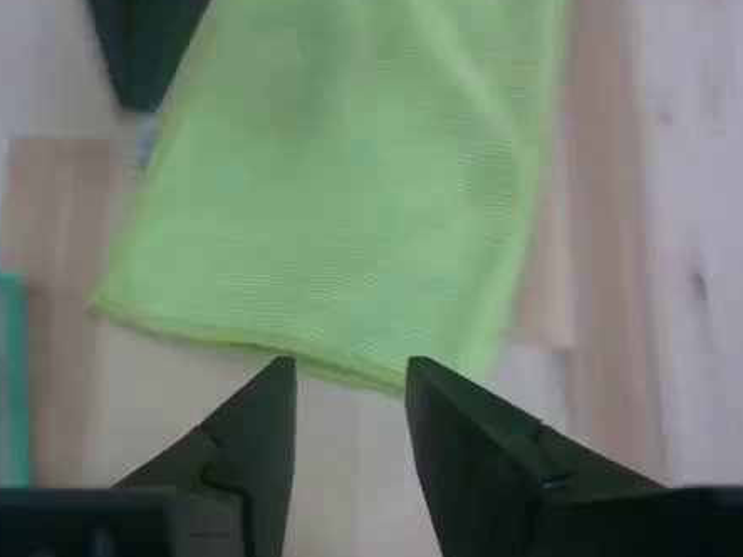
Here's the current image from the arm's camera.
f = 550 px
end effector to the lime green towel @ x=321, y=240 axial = 105 mm
